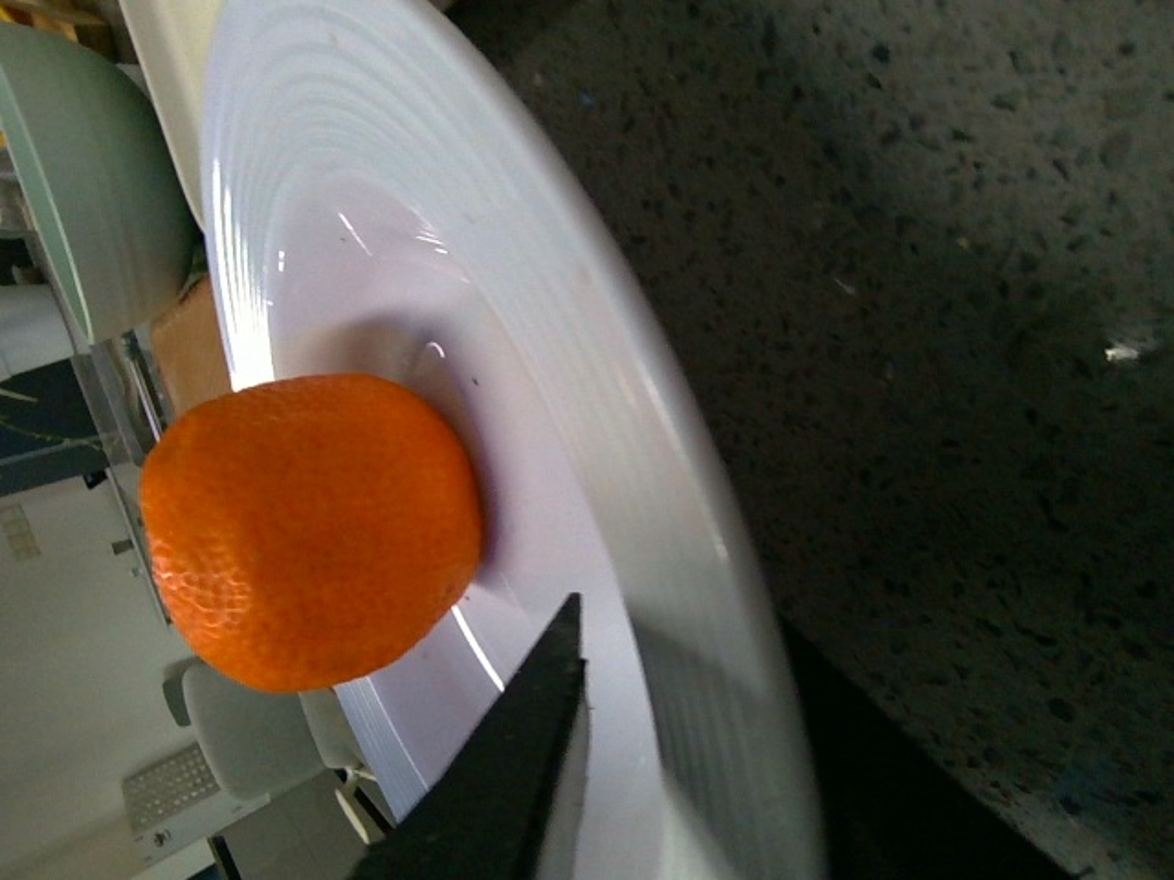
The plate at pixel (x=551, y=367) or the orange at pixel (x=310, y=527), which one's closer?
plate

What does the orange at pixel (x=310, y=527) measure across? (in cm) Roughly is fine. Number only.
6

